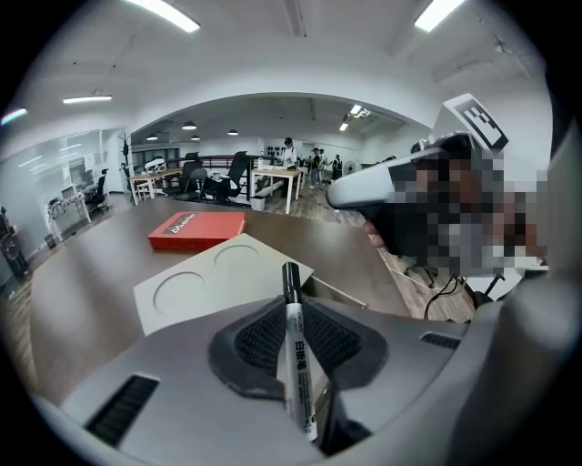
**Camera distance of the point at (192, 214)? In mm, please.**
391 millimetres

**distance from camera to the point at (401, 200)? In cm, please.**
9 centimetres

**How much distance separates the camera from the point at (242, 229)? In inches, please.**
15 inches

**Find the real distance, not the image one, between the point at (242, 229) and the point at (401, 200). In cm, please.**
37 centimetres

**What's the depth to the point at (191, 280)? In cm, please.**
17 centimetres

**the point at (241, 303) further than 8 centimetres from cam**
yes

